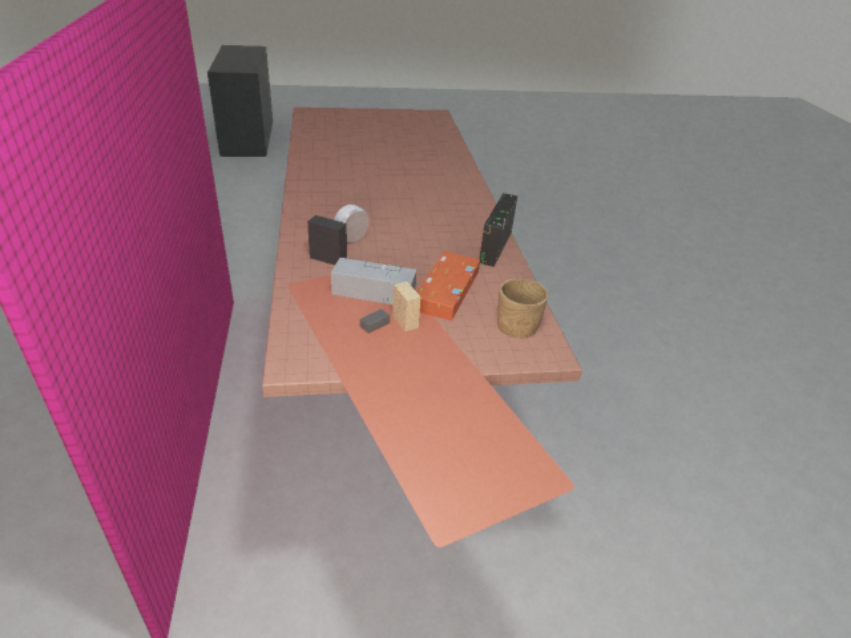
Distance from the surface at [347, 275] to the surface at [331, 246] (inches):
5
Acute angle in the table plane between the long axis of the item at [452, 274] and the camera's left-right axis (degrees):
70
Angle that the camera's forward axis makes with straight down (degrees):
53
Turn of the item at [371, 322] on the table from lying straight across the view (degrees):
43
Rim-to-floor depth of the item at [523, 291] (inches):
3
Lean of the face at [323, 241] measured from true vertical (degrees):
0
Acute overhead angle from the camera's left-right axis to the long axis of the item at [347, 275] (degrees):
11
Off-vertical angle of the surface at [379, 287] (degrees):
1
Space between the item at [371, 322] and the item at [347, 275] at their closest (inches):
2
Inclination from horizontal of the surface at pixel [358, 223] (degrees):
90
